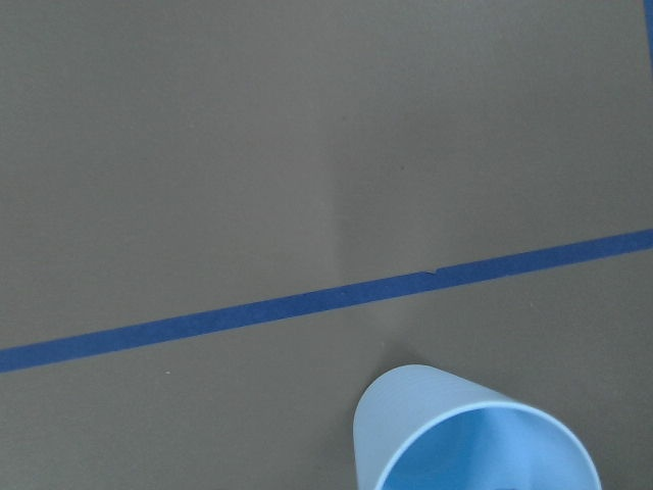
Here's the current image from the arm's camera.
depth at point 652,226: 24.0 centimetres
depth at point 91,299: 20.9 centimetres
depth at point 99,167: 20.7 centimetres
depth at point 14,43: 20.1 centimetres
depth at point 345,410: 22.5 centimetres
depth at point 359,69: 21.8 centimetres
